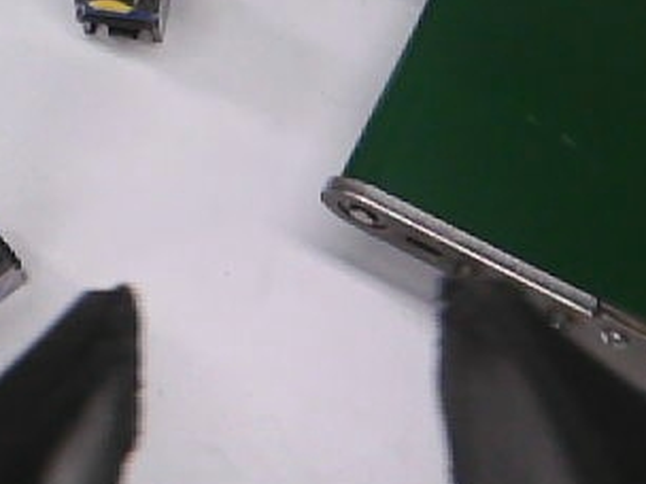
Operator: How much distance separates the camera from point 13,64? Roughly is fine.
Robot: approx. 368 mm
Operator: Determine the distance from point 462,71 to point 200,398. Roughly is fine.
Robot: approx. 135 mm
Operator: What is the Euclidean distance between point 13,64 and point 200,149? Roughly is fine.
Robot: approx. 75 mm
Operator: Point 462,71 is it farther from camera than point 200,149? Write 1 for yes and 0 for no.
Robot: 0
